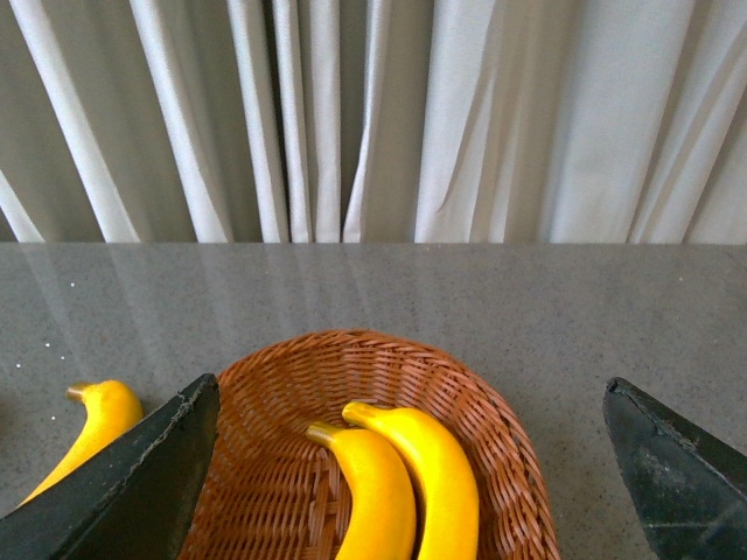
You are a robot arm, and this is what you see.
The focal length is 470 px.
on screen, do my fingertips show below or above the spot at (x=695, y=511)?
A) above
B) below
A) above
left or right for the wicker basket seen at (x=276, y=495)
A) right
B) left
B) left
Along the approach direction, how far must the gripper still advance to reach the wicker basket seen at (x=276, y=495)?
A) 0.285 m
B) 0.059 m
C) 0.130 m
C) 0.130 m
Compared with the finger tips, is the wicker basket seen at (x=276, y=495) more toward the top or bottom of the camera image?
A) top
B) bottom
B) bottom
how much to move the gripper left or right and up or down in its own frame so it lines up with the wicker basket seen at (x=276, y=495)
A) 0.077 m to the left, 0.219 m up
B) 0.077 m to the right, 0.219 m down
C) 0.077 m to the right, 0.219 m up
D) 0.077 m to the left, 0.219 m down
D) 0.077 m to the left, 0.219 m down
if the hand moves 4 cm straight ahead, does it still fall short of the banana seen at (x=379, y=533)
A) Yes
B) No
A) Yes
